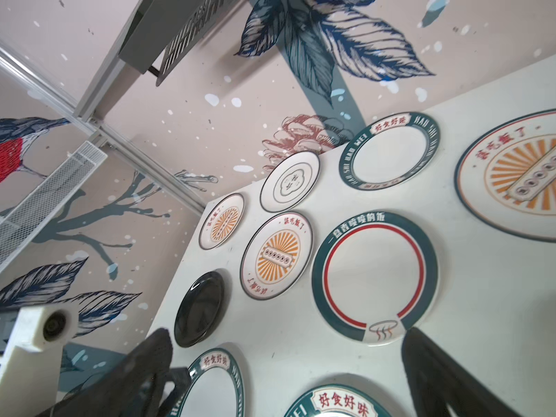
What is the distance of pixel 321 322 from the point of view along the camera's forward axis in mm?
345

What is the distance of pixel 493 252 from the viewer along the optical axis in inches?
10.12

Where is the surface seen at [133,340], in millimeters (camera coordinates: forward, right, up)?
(662, -393, -338)

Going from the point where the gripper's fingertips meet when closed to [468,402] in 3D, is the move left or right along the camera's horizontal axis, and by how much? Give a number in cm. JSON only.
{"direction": "right", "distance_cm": 4.7}

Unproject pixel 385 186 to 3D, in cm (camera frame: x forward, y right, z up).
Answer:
(39.8, 18.7, 3.6)

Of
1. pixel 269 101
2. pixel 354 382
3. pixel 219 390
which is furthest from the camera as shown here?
pixel 269 101

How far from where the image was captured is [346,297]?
33.9cm

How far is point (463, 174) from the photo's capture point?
1.070 feet

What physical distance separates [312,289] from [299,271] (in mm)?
57

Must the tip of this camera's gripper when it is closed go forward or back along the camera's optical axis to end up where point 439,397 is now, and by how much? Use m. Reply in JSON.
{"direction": "back", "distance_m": 0.021}

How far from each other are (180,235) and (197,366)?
0.471 meters

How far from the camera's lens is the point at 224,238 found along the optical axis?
618mm

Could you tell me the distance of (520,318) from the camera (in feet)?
0.710

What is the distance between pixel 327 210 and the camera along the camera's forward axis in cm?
46.3

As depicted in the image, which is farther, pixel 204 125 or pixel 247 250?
pixel 204 125

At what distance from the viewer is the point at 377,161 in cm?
44.1

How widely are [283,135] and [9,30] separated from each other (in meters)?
0.639

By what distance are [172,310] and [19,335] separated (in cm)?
46.9

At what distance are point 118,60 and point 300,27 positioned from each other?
0.371 meters

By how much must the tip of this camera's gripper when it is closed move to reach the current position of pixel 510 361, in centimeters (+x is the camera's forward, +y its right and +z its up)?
(11.2, 21.0, -8.2)

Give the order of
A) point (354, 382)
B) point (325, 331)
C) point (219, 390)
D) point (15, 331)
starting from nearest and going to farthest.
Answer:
point (15, 331)
point (354, 382)
point (325, 331)
point (219, 390)

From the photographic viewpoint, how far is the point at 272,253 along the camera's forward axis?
0.489m

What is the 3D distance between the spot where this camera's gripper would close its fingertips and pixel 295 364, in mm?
288

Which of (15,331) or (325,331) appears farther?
(325,331)

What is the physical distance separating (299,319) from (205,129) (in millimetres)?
505

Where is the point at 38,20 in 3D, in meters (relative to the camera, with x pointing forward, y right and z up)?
(0.508, -0.503, 0.371)

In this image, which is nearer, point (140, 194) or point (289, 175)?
point (289, 175)
